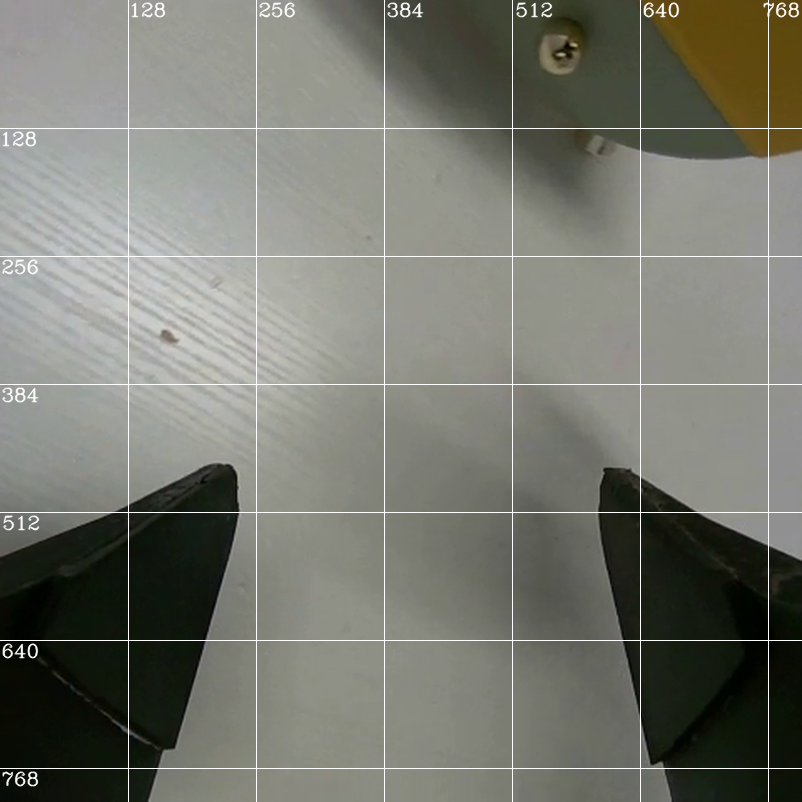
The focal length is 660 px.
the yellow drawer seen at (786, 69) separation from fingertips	23.7 cm
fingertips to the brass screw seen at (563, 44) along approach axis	21.8 cm
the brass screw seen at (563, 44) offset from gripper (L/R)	5.8 cm right
